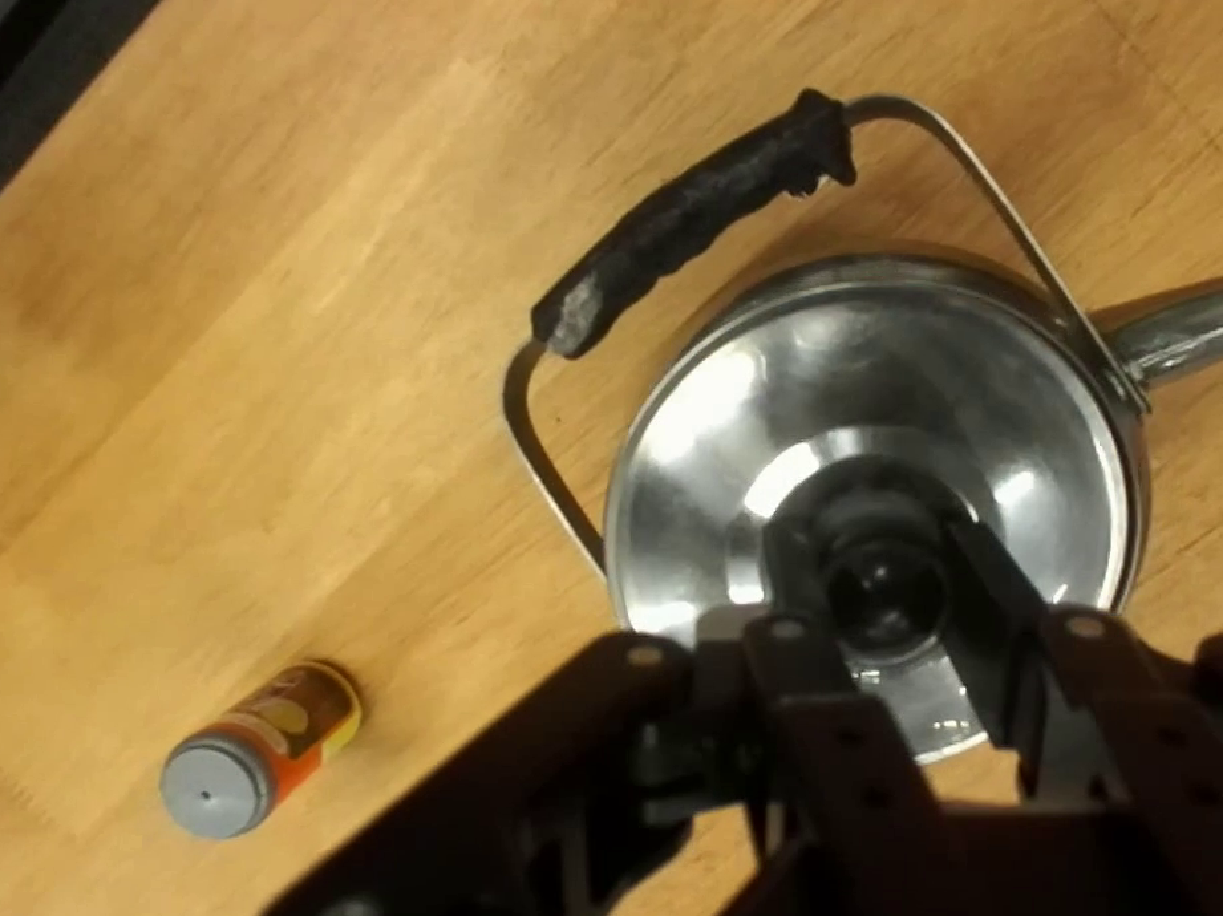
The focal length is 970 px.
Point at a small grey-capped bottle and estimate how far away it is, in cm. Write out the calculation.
Position in the image: (263, 756)
Edge pixels: (173, 817), (356, 688)
Size in pixels = sqrt((356 - 173)^2 + (817 - 688)^2) = 224 px
Real size ≈ 5.7 cm
Distance from the camera = focal length * real size / size in pixels = 970 * 5.7 / 224 = 24.7 cm
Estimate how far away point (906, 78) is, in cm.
24.4
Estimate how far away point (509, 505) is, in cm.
27.4
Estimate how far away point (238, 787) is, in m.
0.238
